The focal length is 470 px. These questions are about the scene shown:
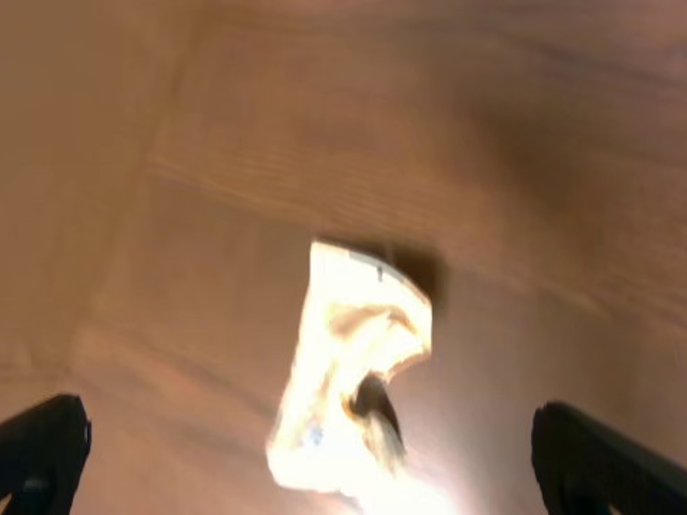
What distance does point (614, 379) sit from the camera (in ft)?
1.321

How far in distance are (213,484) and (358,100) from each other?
16.73 inches

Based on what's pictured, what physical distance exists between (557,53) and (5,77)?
50.2 centimetres

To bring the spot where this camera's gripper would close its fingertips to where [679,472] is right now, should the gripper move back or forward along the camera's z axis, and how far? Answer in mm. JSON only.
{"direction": "back", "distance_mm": 26}

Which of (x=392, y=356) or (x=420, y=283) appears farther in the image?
(x=420, y=283)

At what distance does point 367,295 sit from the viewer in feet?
1.415

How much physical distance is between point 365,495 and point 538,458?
37.6 cm

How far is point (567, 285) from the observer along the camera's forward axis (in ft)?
1.389

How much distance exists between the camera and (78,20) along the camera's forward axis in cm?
41.3

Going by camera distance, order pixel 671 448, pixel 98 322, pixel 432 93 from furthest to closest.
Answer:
pixel 98 322
pixel 432 93
pixel 671 448

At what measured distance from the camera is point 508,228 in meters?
0.443

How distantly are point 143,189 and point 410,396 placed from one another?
0.381m

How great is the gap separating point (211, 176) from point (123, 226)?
0.125 metres

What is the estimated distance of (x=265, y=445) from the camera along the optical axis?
45.5cm

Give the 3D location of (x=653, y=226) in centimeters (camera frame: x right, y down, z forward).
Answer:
(26.6, -2.6, 41.7)

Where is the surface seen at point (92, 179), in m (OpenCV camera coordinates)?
(-0.273, -0.085, 0.485)

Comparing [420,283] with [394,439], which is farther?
[420,283]

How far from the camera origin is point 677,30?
44.2cm

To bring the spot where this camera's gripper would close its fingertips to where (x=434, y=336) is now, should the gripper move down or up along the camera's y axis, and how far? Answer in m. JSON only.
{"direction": "down", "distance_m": 0.040}

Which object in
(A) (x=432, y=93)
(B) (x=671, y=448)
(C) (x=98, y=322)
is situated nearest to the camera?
(B) (x=671, y=448)

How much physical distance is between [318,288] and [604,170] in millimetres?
283

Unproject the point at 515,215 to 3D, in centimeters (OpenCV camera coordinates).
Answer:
(15.9, -3.9, 44.3)

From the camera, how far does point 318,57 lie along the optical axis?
519 millimetres

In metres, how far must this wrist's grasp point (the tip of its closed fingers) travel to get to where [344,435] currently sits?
0.313

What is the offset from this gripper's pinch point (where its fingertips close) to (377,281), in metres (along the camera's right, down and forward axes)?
(0.037, -0.013, 0.325)

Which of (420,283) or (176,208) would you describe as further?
(176,208)

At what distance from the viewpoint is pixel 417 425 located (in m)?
0.429
